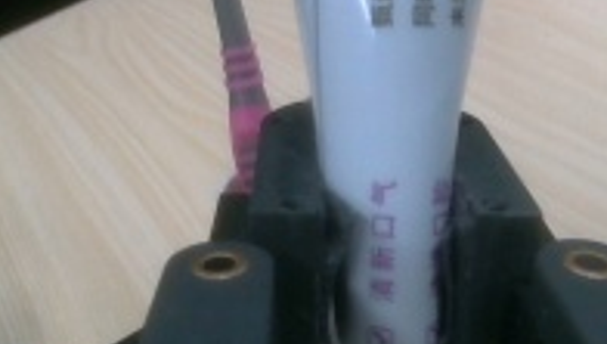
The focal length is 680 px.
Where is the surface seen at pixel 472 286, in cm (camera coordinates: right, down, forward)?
(1.9, 1.3, 7.8)

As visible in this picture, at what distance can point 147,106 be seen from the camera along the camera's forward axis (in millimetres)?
373

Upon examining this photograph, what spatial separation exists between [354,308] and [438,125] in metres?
0.025

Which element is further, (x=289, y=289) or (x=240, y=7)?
(x=240, y=7)

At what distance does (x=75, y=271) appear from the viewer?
29.3 cm

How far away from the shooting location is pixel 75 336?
0.268 m

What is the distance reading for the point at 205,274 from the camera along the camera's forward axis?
70mm

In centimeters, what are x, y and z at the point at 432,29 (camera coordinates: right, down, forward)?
(1.4, -1.6, 7.3)

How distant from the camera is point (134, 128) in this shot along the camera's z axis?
36.1 centimetres

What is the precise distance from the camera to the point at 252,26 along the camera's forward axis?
16.36 inches

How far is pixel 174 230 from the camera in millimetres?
299

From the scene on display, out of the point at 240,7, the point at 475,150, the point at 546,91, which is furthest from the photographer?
the point at 546,91

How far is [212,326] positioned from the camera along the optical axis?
62 millimetres

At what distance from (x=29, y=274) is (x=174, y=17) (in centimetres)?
21.1

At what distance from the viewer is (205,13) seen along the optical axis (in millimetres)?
441

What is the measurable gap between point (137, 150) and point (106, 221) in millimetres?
48

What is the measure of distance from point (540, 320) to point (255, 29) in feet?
1.187

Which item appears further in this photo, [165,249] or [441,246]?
[165,249]

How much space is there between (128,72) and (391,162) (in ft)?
1.152

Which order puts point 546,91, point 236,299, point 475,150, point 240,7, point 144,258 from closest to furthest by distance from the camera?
point 236,299 → point 475,150 → point 240,7 → point 144,258 → point 546,91

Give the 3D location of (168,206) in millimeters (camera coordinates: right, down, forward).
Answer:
(-62, 15, 311)

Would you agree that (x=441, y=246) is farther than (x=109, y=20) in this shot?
No
